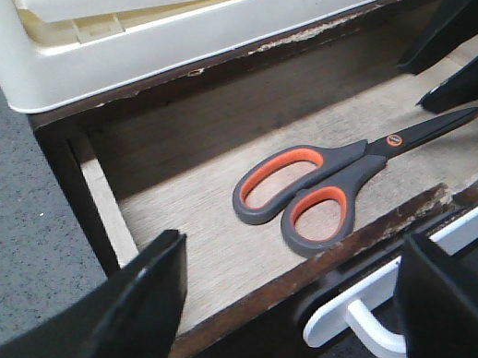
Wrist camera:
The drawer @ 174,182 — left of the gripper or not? yep
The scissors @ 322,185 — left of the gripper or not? nope
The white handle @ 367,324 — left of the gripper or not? nope
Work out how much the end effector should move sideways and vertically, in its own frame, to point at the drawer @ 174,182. left by 0.078 meters, down by 0.068 meters
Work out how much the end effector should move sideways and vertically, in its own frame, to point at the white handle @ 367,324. right by 0.031 meters, down by 0.066 meters
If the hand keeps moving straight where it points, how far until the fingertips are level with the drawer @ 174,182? 0.184 meters
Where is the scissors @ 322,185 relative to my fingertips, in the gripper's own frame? right by 0.021 meters, down by 0.062 meters, forward by 0.165 meters
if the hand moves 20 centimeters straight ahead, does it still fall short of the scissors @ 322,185 nope
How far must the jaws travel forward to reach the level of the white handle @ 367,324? 0.050 meters
